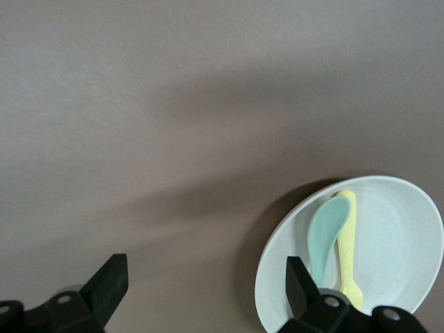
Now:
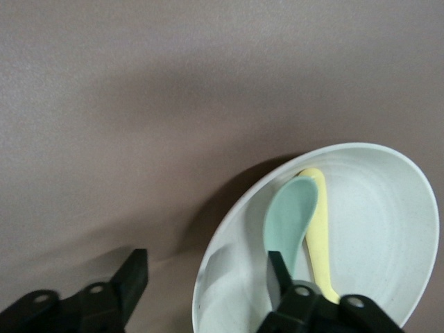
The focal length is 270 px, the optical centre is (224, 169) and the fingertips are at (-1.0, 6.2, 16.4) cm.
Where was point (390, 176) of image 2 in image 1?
[407, 201]
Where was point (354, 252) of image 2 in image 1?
[374, 256]
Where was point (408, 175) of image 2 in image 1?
[422, 202]
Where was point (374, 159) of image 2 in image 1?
[396, 187]
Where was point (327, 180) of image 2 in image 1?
[357, 199]
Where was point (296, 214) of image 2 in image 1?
[332, 222]
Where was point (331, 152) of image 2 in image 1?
[363, 180]
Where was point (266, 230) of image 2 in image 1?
[309, 232]
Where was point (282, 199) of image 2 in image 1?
[323, 210]
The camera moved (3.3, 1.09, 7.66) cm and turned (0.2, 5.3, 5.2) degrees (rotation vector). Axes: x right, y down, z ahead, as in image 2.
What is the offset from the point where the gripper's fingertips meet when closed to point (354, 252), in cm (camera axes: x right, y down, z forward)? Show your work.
Same point in image 1: (374, 256)
Lens distortion: small, but the parallax is too slight for a reliable depth
Depth by eye ≈ 21.2 cm
Right of the camera ≈ 10.4 cm
Down from the camera ≈ 6.6 cm
From the fingertips = (right, down, depth) - fingertips = (10.4, 6.6, 21.2) - (-1.0, 6.2, 16.4) = (11.4, 0.4, 4.8) cm
Between the fingers? no
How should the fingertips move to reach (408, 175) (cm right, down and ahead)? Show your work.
Same point in image 1: (422, 202)
Lens distortion: small
With the camera's turn undone = (422, 202) rotated by (-0.2, -5.3, -5.2) degrees = (388, 185)
Parallax in x = 388 - 408 = -20 px
Pixels from centre = 388 - 224 = 164 px
Depth = (focal length × move right - pixels from centre × move ahead) / parallax = (270 × 3.3 - 164 × 7.66) / (-20) = (891 - 1256.24) / (-20) = -365.24 / (-20) = 18.3 cm
Right of the camera ≈ 12.7 cm
Down from the camera ≈ 0.4 cm
From the fingertips = (right, down, depth) - fingertips = (12.7, 0.4, 18.3) - (-1.0, 6.2, 16.4) = (13.7, -5.8, 1.9) cm
Between the fingers? no
